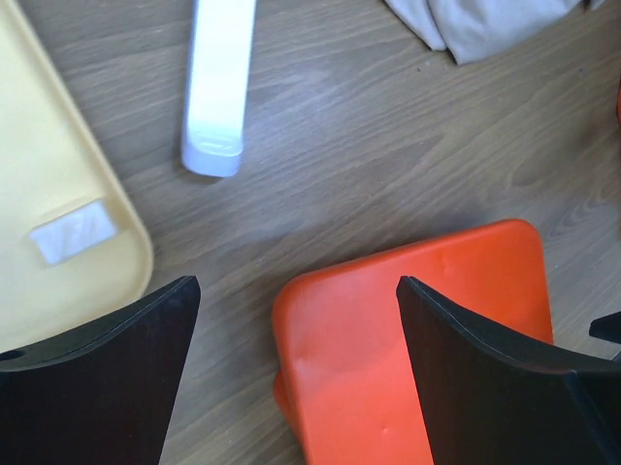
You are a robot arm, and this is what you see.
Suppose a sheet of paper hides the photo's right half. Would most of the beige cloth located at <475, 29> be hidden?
Yes
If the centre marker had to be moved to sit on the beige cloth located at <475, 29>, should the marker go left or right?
Right
